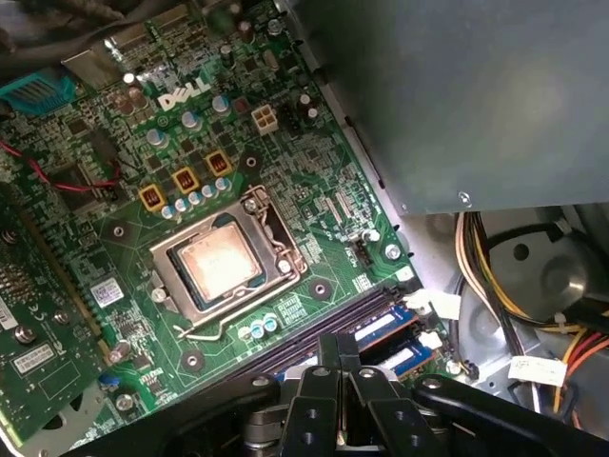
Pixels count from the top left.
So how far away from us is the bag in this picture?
I don't see the bag anywhere in the frame.
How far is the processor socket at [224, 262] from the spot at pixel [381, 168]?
Straight line: 95mm.
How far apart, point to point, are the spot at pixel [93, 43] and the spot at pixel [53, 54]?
Just about 14mm.
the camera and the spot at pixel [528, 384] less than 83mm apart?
No.
